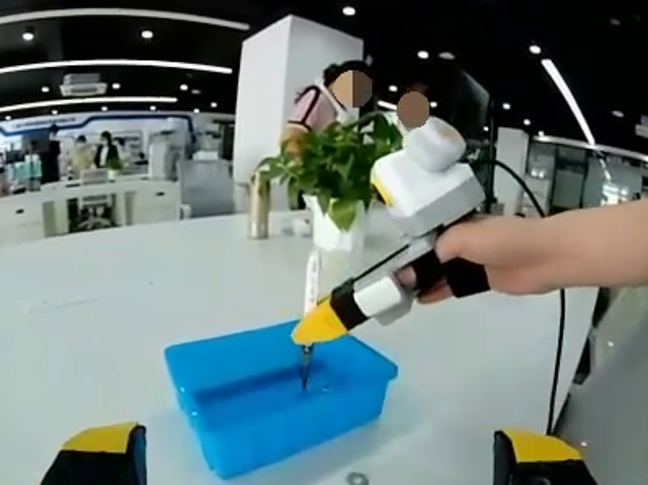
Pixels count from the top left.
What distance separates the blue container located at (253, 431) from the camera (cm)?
20 centimetres
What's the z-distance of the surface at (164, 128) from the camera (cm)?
490 centimetres
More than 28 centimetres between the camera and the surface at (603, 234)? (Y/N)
N
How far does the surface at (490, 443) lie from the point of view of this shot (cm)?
24 centimetres
